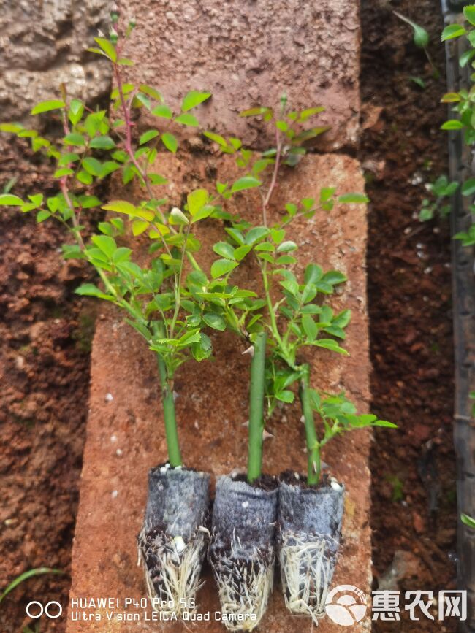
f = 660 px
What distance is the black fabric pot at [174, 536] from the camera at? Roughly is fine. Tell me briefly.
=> The black fabric pot at [174, 536] has a depth from the camera of 29 centimeters.
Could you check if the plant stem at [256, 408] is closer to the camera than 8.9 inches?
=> nope
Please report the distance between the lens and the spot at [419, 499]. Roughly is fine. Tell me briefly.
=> From the viewpoint of this photo, the spot at [419, 499] is 36 centimeters away.
